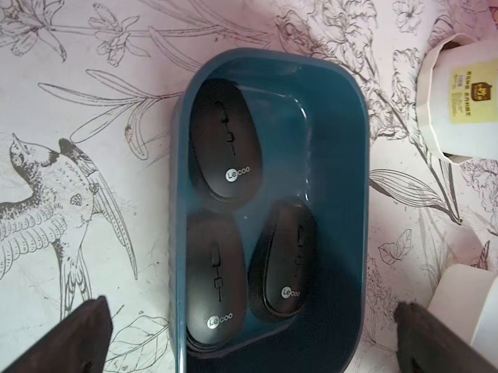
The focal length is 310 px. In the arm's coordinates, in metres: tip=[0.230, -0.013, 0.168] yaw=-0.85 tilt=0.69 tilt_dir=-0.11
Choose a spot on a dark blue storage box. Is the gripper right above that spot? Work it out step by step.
Dark blue storage box: pixel (284, 360)
Spot straight below the gripper: (143, 213)
Offset right in the picture ~ 0.113 m
Offset up in the picture ~ -0.132 m
Picture right, in the arm's axes = (cos(yaw), sin(yaw)) = (cos(-0.85), sin(-0.85)) = (0.660, -0.751)
Picture up, in the arm's axes = (-sin(yaw), cos(yaw)) = (0.751, 0.660)
Move = offset right * picture right + offset up * picture up = 0.113 * (0.660, -0.751) + (-0.132) * (0.751, 0.660) = (-0.025, -0.172) m
Goal = tip + move = (0.230, -0.013) + (-0.025, -0.172) = (0.205, -0.185) m
Length of the move = sqrt((-0.025)**2 + (-0.172)**2) = 0.174 m
Lined up (within 0.02 m)? 0.174 >= 0.02, so no
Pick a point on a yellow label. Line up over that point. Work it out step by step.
Yellow label: pixel (475, 78)
Spot straight below the gripper: (143, 213)
Offset right in the picture ~ 0.340 m
Offset up in the picture ~ 0.116 m
Picture right, in the arm's axes = (cos(yaw), sin(yaw)) = (cos(-0.85), sin(-0.85)) = (0.660, -0.751)
Picture up, in the arm's axes = (-sin(yaw), cos(yaw)) = (0.751, 0.660)
Move = offset right * picture right + offset up * picture up = 0.340 * (0.660, -0.751) + 0.116 * (0.751, 0.660) = (0.312, -0.179) m
Goal = tip + move = (0.230, -0.013) + (0.312, -0.179) = (0.542, -0.192) m
Length of the move = sqrt(0.312**2 + (-0.179)**2) = 0.360 m
Already lined up (within 0.02 m)? 0.360 >= 0.02, so no
